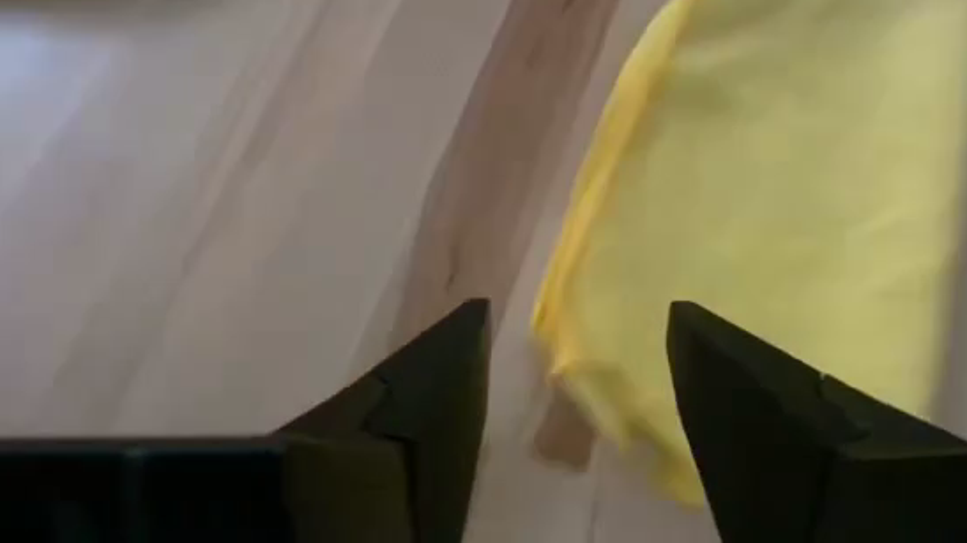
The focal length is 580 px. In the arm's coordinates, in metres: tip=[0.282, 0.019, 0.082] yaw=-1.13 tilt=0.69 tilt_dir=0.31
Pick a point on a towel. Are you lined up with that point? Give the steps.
Towel: pixel (799, 172)
Spot straight below the gripper: (536, 377)
Offset right in the picture ≈ 0.113 m
Offset up in the picture ≈ 0.084 m
Picture right, in the arm's axes = (cos(yaw), sin(yaw)) = (cos(-1.13), sin(-1.13)) = (0.427, -0.904)
Picture up, in the arm's axes = (-sin(yaw), cos(yaw)) = (0.904, 0.427)
Move = offset right × picture right + offset up × picture up = 0.113 × (0.427, -0.904) + 0.084 × (0.904, 0.427) = (0.124, -0.066) m
Goal = tip + move = (0.282, 0.019) + (0.124, -0.066) = (0.406, -0.047) m
Length of the move = √(0.124² + (-0.066)²) = 0.140 m
Lined up (within 0.02 m)? 0.140 ≥ 0.02, so no
